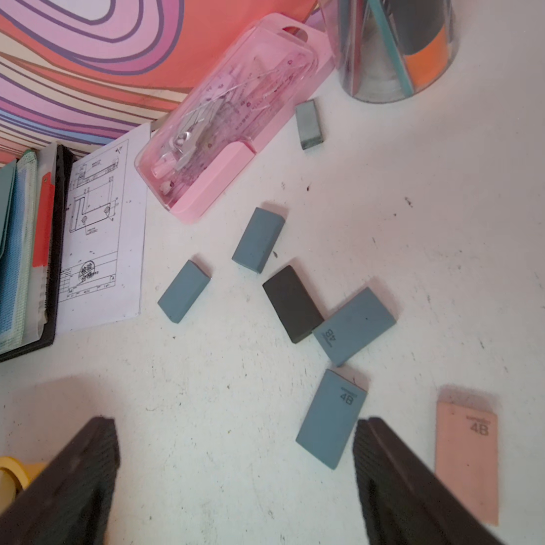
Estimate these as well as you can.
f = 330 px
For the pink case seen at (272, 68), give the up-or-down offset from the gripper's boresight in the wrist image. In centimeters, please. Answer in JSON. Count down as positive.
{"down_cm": -8.9}

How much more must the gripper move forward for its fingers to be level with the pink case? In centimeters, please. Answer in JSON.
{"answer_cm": 28.2}

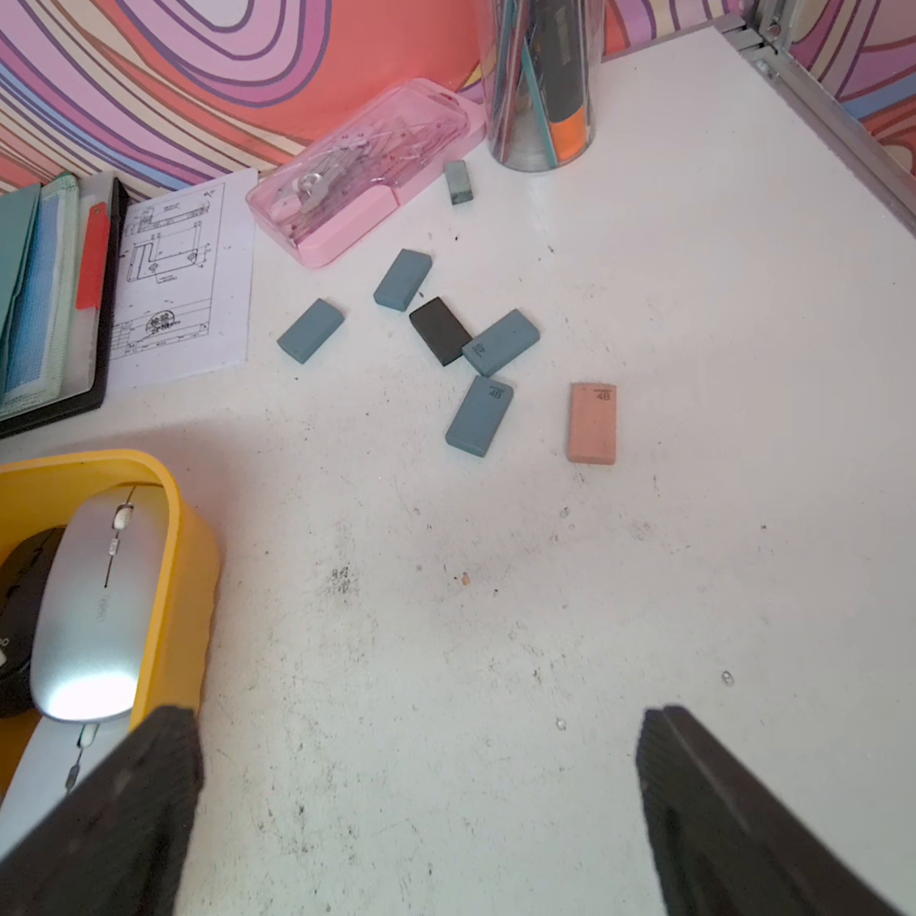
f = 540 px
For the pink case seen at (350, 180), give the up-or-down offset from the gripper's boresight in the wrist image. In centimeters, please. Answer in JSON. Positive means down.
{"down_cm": -5.7}

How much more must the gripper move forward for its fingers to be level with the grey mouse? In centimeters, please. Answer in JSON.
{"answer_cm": 14.1}

